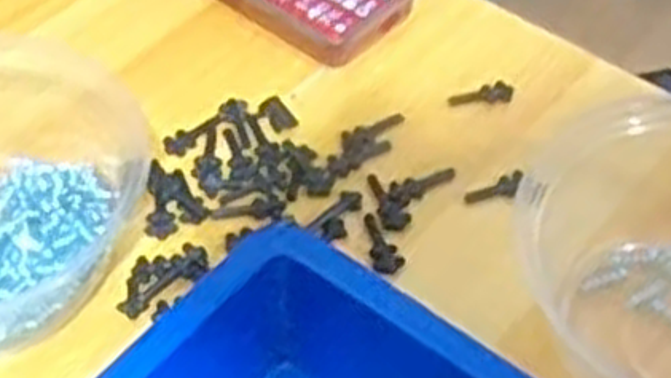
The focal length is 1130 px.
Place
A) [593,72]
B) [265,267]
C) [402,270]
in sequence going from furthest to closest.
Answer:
[593,72]
[402,270]
[265,267]

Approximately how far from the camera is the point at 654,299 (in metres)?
0.429

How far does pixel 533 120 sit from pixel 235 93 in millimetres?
132

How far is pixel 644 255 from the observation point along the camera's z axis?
0.437 meters

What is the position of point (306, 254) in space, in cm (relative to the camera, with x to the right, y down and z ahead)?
(-0.9, 2.1, 36.6)

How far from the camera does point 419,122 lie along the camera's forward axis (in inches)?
19.32

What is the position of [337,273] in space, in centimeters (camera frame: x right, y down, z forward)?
(0.0, 2.7, 36.2)

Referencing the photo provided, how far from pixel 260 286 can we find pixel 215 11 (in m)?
0.209

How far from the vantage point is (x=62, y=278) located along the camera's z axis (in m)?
0.401

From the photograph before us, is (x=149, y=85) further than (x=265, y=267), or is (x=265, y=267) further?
(x=149, y=85)

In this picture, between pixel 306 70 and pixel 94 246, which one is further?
pixel 306 70

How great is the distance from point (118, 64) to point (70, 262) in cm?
15.0

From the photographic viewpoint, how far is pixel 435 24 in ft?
1.747

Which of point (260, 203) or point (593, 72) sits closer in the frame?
point (260, 203)

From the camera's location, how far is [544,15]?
1.352 meters

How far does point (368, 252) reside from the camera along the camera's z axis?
443 millimetres

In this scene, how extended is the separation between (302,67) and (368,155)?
0.062 m

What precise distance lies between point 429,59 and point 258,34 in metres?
0.080

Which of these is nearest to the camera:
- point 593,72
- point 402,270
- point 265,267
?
point 265,267

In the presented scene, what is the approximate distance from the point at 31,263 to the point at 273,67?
15.6cm

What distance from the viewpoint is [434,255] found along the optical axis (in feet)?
1.458

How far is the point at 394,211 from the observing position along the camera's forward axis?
45.7 centimetres

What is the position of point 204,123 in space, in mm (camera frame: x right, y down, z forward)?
(-57, -29, 495)
